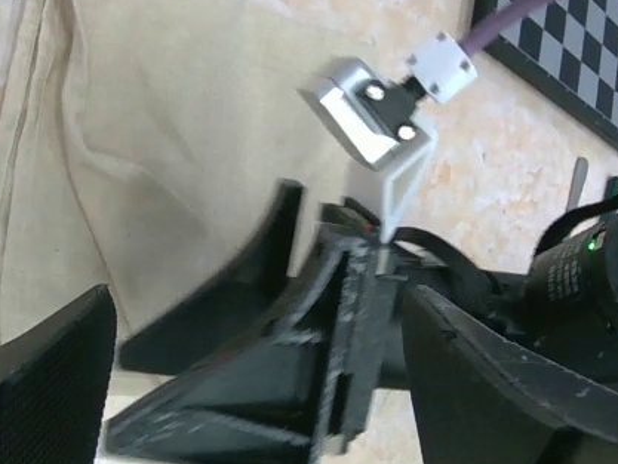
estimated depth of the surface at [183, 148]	372 mm
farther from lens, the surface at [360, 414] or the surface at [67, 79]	the surface at [67, 79]
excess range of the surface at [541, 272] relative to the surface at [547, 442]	170 mm
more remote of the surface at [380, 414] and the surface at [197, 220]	the surface at [380, 414]
